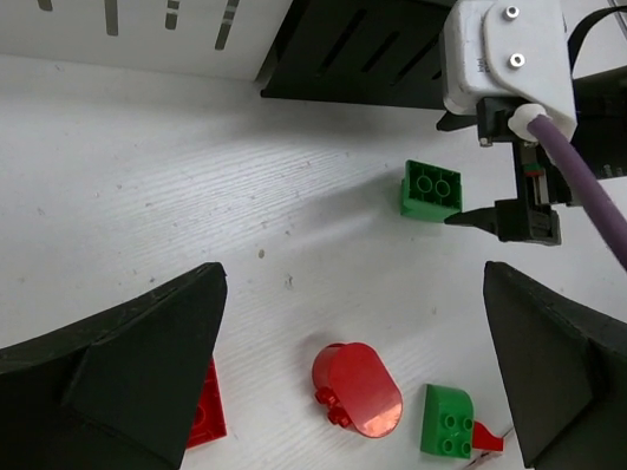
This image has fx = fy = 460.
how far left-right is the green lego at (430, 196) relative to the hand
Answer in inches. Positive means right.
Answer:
+2.1
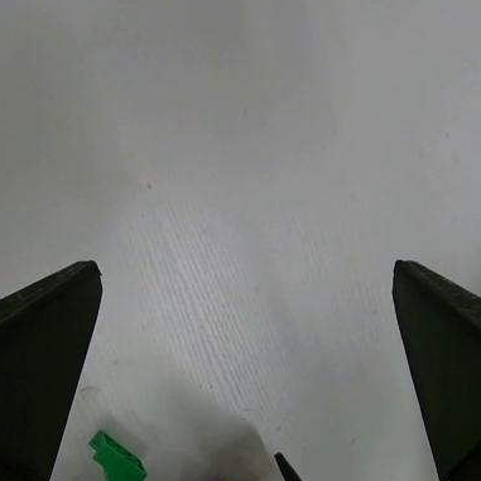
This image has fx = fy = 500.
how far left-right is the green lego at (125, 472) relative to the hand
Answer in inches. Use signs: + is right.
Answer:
-2.6
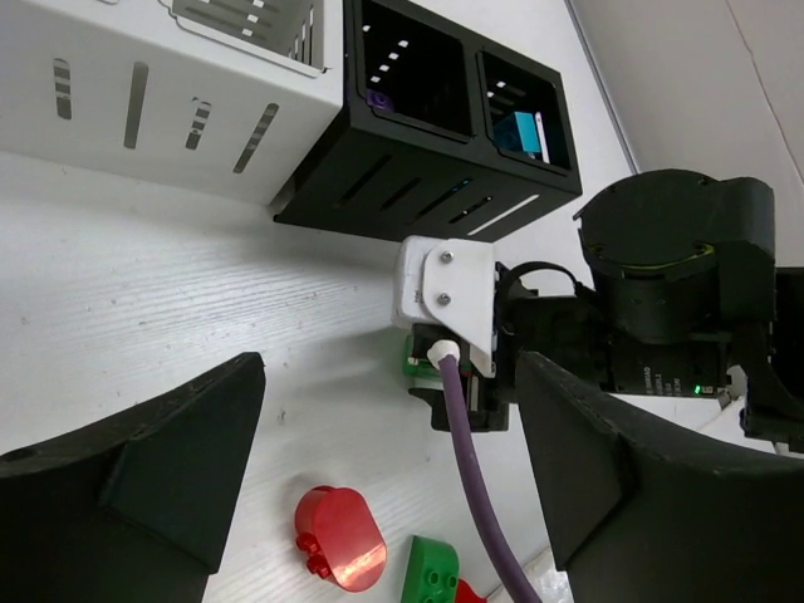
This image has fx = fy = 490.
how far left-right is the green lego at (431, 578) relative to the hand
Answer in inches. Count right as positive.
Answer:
+0.9
